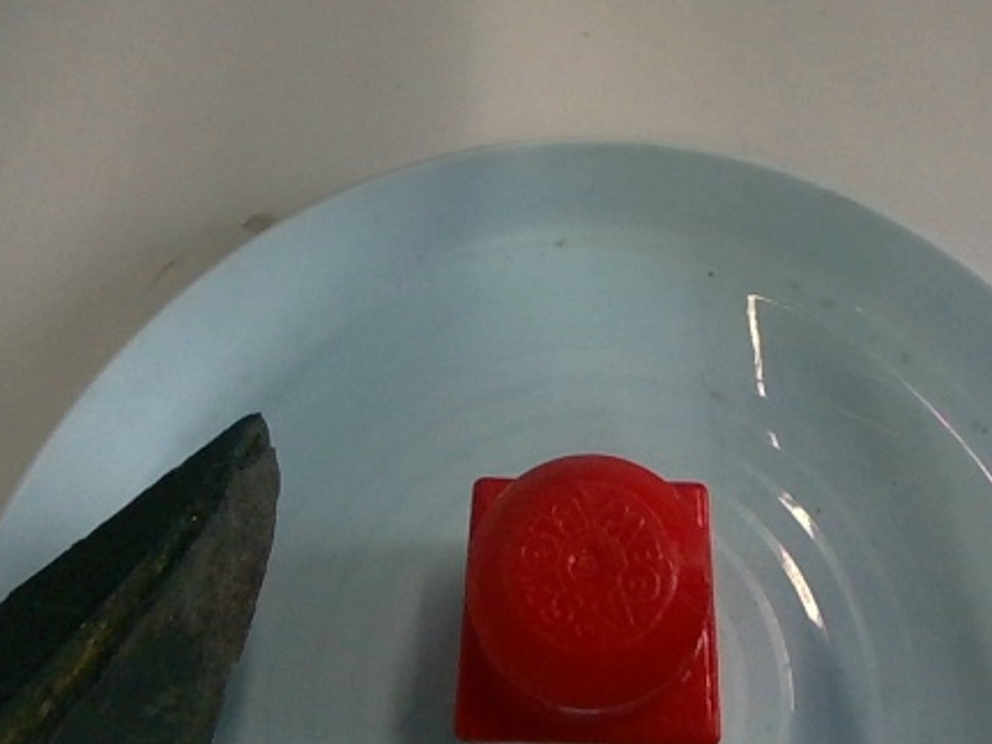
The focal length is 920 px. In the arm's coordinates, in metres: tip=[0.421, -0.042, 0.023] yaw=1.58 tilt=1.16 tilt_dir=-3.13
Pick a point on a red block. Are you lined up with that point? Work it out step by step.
Red block: at (588, 609)
Spot straight below the gripper: (660, 459)
Error right in the image ≈ -0.008 m
Error up in the image ≈ -0.016 m
Image right, in the arm's axes = (cos(yaw), sin(yaw)) = (cos(1.58), sin(1.58)) = (-0.009, 1.000)
Image up, in the arm's axes = (-sin(yaw), cos(yaw)) = (-1.000, -0.009)
Move = error right × image right + error up × image up = -0.008 × (-0.009, 1.000) + (-0.016) × (-1.000, -0.009) = (0.016, -0.008) m
New position = tip + move = (0.421, -0.042) + (0.016, -0.008) = (0.437, -0.050) m
Length of the move = √(0.016² + (-0.008)²) = 0.018 m
Lined up (within 0.02 m)? 0.018 < 0.02, so yes
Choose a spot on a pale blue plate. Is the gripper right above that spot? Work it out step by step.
Pale blue plate: at (514, 298)
Spot straight below the gripper: (660, 459)
Error right in the image ≈ -0.023 m
Error up in the image ≈ 0.053 m
Image right, in the arm's axes = (cos(yaw), sin(yaw)) = (cos(1.58), sin(1.58)) = (-0.009, 1.000)
Image up, in the arm's axes = (-sin(yaw), cos(yaw)) = (-1.000, -0.009)
Move = error right × image right + error up × image up = -0.023 × (-0.009, 1.000) + 0.053 × (-1.000, -0.009) = (-0.053, -0.023) m
New position = tip + move = (0.421, -0.042) + (-0.053, -0.023) = (0.368, -0.065) m
Length of the move = √((-0.053)² + (-0.023)²) = 0.058 m
Lined up (within 0.02 m)? 0.058 ≥ 0.02, so no
